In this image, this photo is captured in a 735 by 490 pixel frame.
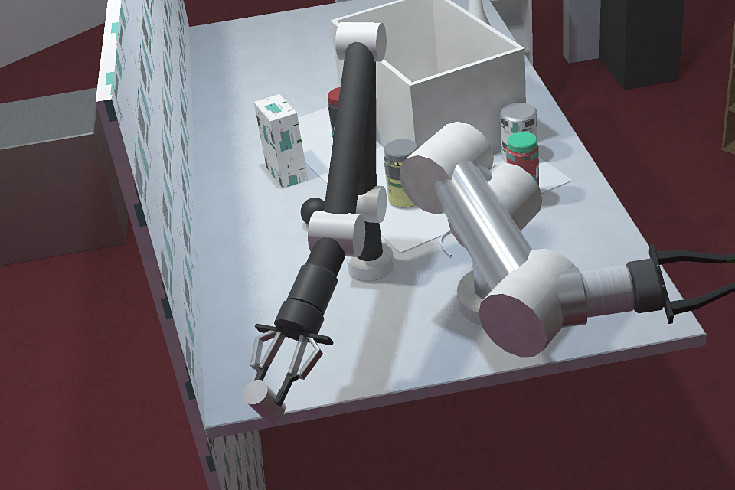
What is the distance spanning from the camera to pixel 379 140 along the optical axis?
229.6 cm

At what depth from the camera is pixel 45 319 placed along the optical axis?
337.4 centimetres

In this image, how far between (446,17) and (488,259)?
0.978m

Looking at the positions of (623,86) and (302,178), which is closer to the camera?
(302,178)

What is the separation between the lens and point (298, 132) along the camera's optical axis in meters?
2.148

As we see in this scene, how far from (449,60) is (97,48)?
9.982 ft

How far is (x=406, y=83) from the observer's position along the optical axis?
2050 mm

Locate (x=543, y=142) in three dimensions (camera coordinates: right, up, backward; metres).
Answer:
(0.375, 0.217, -2.239)

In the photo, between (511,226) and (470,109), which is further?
(470,109)

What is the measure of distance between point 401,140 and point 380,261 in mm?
287

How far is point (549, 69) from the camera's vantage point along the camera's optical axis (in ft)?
14.367

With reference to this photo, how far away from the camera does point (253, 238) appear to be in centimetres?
206.7

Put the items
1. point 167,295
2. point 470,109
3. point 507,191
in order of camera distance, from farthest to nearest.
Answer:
point 470,109, point 507,191, point 167,295

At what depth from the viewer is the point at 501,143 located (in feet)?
7.252

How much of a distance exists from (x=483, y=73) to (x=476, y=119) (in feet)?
0.321

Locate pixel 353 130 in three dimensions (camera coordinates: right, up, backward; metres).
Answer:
(-0.022, 0.181, -1.663)

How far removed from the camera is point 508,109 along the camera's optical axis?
214.1cm

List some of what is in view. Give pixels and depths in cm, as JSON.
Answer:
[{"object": "cylinder", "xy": [263, 400], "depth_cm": 144.3}]
